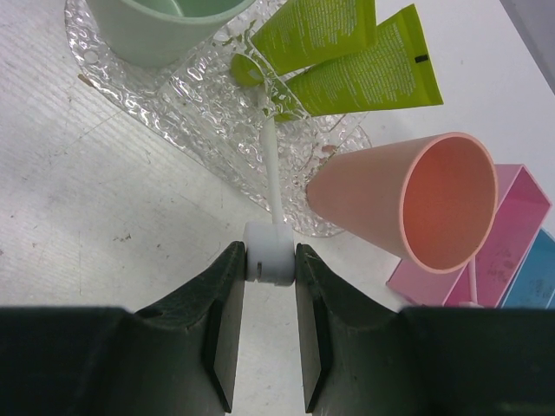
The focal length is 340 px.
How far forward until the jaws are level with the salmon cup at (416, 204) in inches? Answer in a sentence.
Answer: Along the tool axis, the salmon cup at (416, 204) sits beyond the tool tip by 3.8 inches.
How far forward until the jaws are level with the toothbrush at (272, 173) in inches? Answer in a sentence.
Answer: Along the tool axis, the toothbrush at (272, 173) sits beyond the tool tip by 2.0 inches.
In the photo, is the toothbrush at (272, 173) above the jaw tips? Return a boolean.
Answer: True.
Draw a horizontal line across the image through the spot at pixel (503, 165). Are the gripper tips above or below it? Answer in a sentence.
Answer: In the image, the gripper tips are below the spot at pixel (503, 165).
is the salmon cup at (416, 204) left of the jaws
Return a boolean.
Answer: False
